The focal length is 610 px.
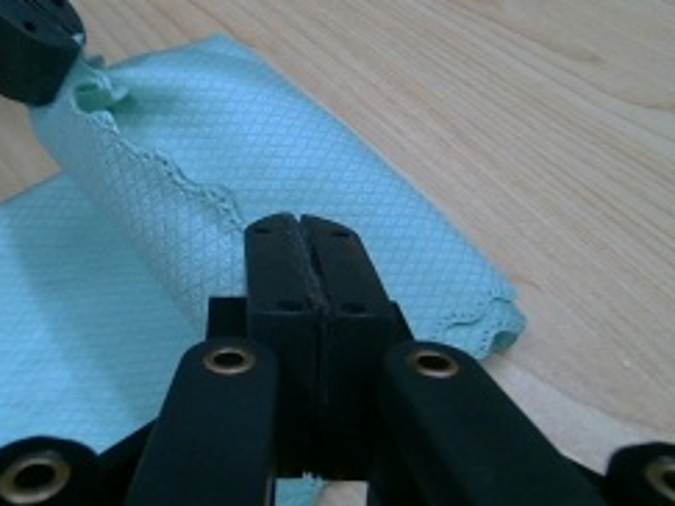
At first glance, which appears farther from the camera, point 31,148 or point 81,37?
point 31,148

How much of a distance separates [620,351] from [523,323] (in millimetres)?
25

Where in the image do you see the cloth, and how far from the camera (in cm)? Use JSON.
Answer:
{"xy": [215, 148], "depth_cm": 14.8}

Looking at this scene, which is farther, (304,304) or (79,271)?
(79,271)

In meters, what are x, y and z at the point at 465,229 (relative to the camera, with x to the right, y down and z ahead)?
(0.037, -0.007, 0.188)

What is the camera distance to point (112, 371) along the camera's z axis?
151 millimetres

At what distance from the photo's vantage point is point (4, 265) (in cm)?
16.7

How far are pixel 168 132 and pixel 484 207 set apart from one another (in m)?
0.099

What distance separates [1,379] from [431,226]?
0.116 m

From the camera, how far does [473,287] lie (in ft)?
0.486

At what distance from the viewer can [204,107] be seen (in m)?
0.151

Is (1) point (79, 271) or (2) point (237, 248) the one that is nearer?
(2) point (237, 248)

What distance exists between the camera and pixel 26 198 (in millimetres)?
178

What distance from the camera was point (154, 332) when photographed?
0.158m

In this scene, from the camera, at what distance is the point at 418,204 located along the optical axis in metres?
0.153

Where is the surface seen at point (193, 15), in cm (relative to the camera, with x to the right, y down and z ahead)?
(-6.0, -9.9, 24.3)

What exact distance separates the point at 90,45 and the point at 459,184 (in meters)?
0.152

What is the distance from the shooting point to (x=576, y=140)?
21.2 centimetres
